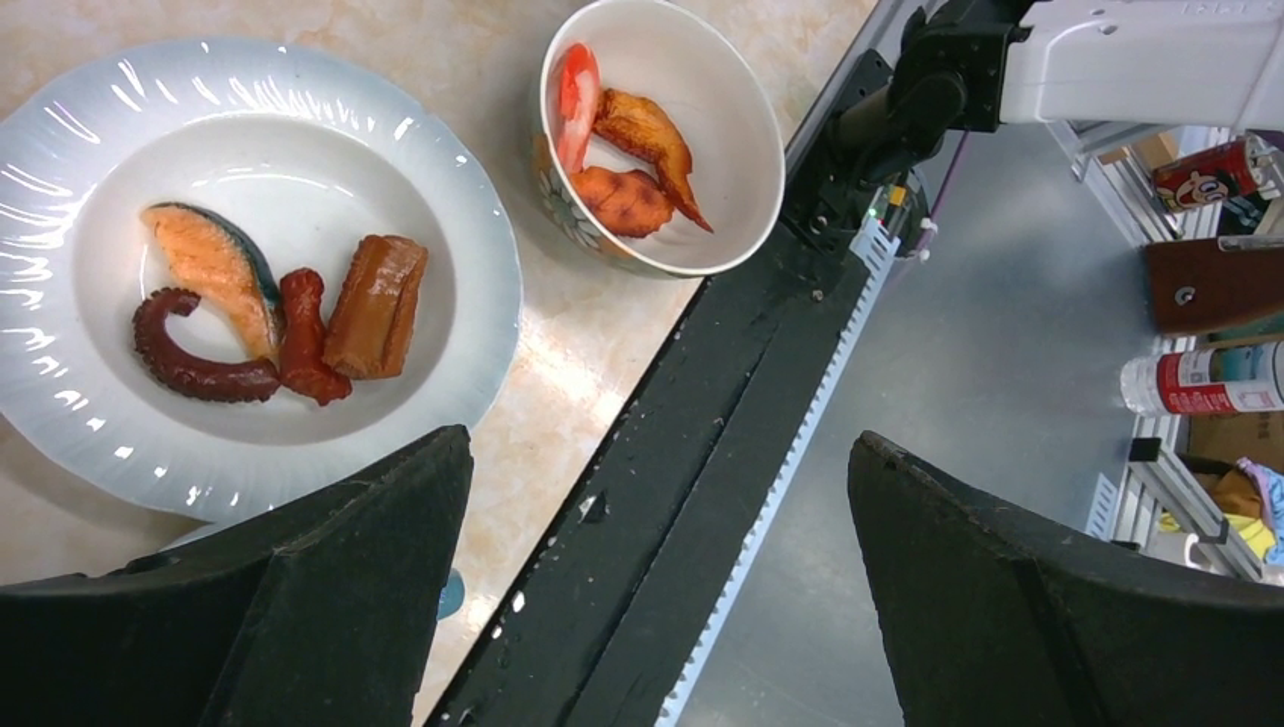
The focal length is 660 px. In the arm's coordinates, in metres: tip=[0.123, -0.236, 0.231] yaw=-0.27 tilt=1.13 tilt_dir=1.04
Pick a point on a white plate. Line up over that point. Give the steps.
White plate: at (453, 227)
Spot straight below the gripper: (446, 472)
Offset right in the picture ~ -0.013 m
Offset up in the picture ~ 0.118 m
Picture right, in the arm's axes = (cos(yaw), sin(yaw)) = (cos(-0.27), sin(-0.27)) = (0.964, -0.267)
Picture up, in the arm's axes = (-sin(yaw), cos(yaw)) = (0.267, 0.964)
Move = offset right * picture right + offset up * picture up = -0.013 * (0.964, -0.267) + 0.118 * (0.267, 0.964) = (0.019, 0.117) m
New position = tip + move = (0.123, -0.236) + (0.019, 0.117) = (0.142, -0.119) m
Distance to move = sqrt(0.019**2 + 0.117**2) = 0.119 m
Lined up before the move (within 0.02 m)? 0.119 >= 0.02, so no
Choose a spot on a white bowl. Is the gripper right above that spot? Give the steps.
White bowl: at (742, 153)
Spot straight below the gripper: (446, 472)
Offset right in the picture ~ 0.153 m
Offset up in the picture ~ 0.196 m
Picture right, in the arm's axes = (cos(yaw), sin(yaw)) = (cos(-0.27), sin(-0.27)) = (0.964, -0.267)
Picture up, in the arm's axes = (-sin(yaw), cos(yaw)) = (0.267, 0.964)
Move = offset right * picture right + offset up * picture up = 0.153 * (0.964, -0.267) + 0.196 * (0.267, 0.964) = (0.200, 0.148) m
New position = tip + move = (0.123, -0.236) + (0.200, 0.148) = (0.323, -0.088) m
Distance to move = sqrt(0.200**2 + 0.148**2) = 0.249 m
Lined up (within 0.02 m)? 0.249 >= 0.02, so no
